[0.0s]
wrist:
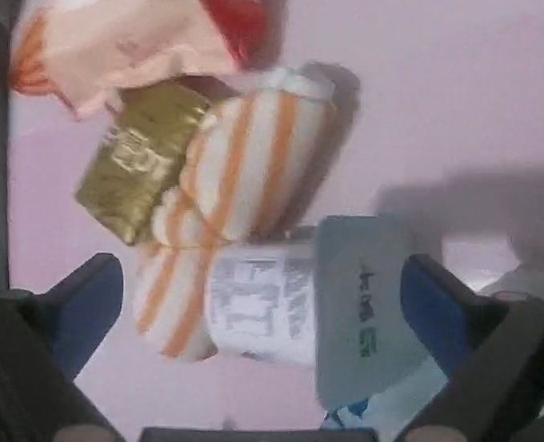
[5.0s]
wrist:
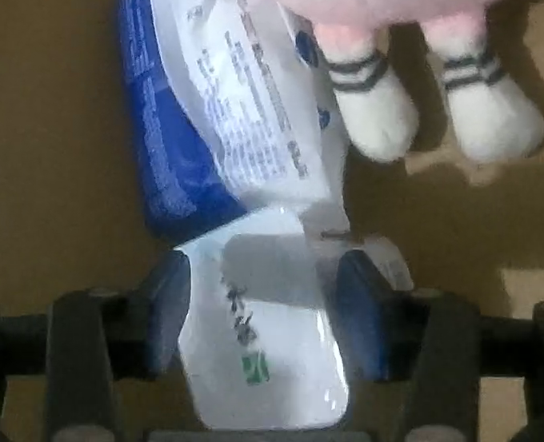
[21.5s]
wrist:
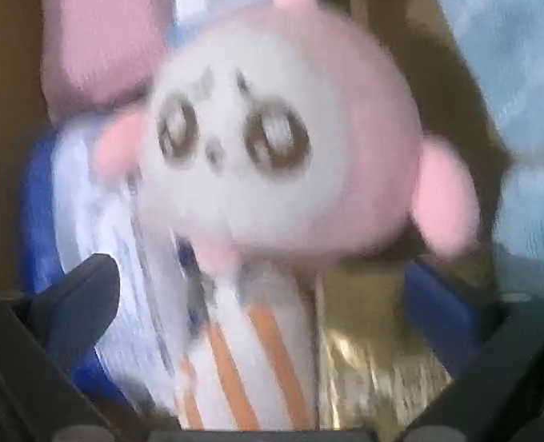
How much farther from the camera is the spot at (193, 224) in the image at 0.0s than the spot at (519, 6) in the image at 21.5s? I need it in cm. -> 8.9 cm
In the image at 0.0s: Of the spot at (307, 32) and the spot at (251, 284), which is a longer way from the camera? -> The spot at (307, 32)
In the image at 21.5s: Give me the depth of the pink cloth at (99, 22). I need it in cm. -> 27.2 cm
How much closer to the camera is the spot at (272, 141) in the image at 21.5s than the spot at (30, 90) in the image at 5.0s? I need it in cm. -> 5.0 cm
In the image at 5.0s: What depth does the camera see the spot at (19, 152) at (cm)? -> 20.3 cm
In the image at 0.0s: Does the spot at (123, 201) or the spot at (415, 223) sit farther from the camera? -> The spot at (123, 201)
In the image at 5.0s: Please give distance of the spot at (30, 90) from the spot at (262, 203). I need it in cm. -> 10.0 cm
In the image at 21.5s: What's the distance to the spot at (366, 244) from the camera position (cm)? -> 18.3 cm
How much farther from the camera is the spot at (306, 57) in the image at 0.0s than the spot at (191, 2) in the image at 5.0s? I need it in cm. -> 3.6 cm
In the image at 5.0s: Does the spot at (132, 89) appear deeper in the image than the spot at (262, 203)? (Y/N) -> Y
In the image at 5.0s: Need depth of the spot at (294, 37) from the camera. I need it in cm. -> 19.5 cm
